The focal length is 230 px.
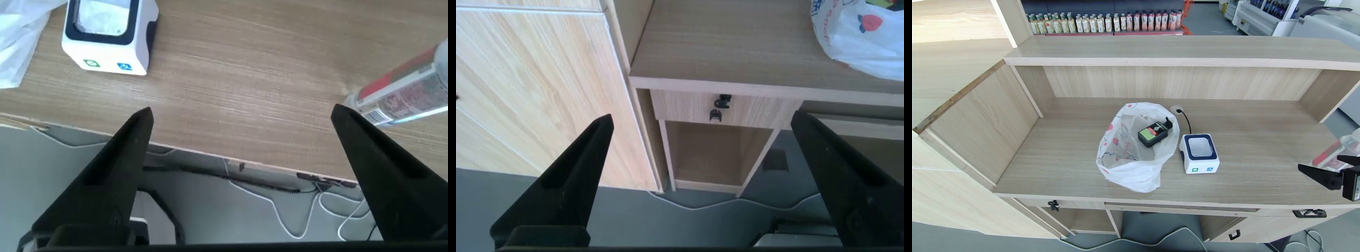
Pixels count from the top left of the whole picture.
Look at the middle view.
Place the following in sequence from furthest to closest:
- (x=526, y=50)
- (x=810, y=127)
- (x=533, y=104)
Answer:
(x=533, y=104) > (x=526, y=50) > (x=810, y=127)

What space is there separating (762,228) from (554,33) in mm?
945

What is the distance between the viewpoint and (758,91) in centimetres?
40.0

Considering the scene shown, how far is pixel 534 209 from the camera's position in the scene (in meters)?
0.074

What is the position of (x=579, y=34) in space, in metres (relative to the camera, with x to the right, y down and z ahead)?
(-0.152, -0.147, 0.352)

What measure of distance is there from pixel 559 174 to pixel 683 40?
42.1cm

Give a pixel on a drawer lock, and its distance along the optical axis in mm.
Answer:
[718,108], 470 mm

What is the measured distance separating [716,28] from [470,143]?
857 mm

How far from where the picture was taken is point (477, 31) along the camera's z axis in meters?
0.368

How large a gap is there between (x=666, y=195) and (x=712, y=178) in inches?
8.98

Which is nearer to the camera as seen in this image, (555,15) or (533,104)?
(555,15)

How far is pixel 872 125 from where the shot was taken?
474mm

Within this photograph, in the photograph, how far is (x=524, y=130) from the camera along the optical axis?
63.3cm

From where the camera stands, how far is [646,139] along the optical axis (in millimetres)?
624

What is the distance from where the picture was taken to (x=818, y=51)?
0.433m

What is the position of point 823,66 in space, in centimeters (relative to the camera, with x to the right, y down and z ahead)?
(26.1, -11.4, 41.1)

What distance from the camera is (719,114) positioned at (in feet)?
1.495

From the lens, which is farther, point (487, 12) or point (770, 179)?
point (770, 179)
